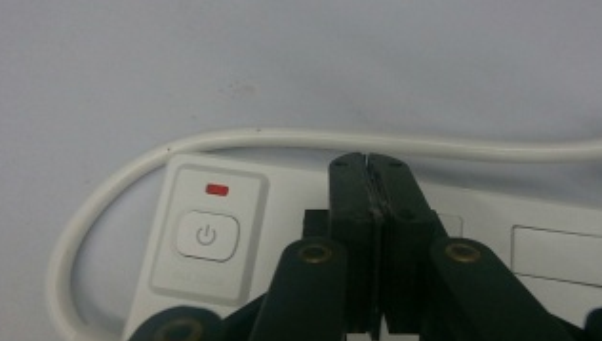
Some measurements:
Euclidean the surface at <580, 223>–the power button at pixel <204, 239>	4.3 inches
estimated depth of the small red light	5.0 inches
estimated depth of the surface at <538, 94>	6.0 inches
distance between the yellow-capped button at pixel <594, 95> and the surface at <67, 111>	not visible
direct distance the surface at <319, 84>–the surface at <547, 132>	3.5 inches
